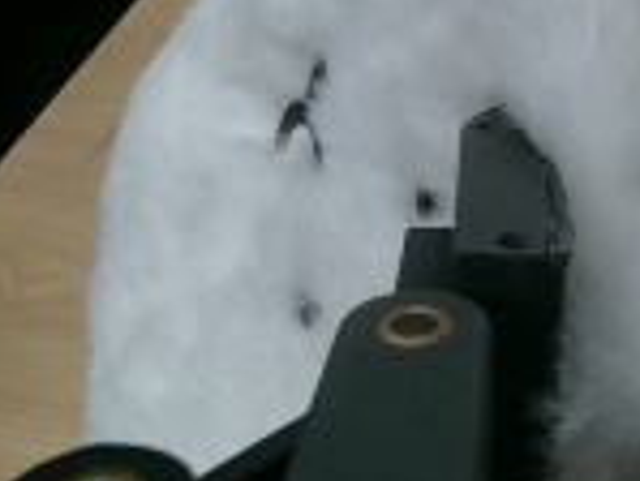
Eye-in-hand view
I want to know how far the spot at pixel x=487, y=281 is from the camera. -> It's about 7.8 centimeters away.
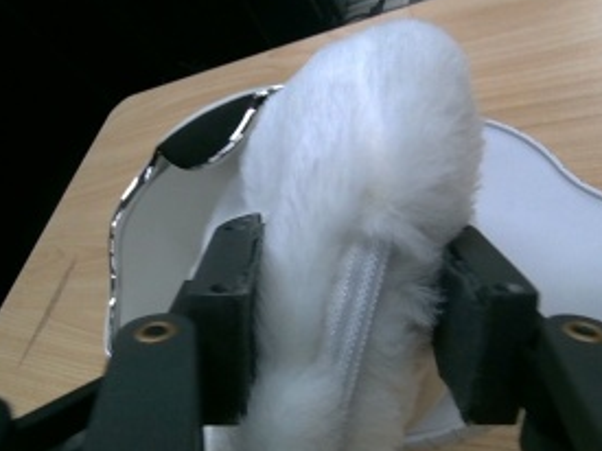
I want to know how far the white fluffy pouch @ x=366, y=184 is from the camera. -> It's about 8.3 centimeters away.
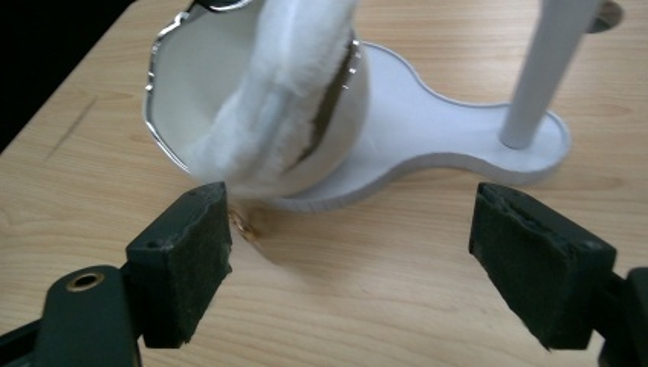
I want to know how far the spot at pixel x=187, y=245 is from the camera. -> It's about 7.0 centimeters away.
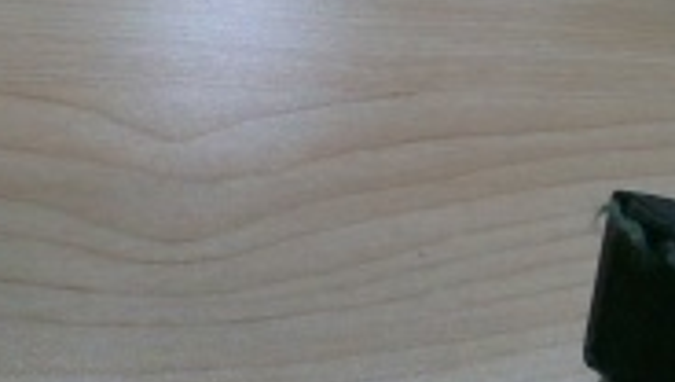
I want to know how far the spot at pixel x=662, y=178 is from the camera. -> It's about 18.7 centimeters away.
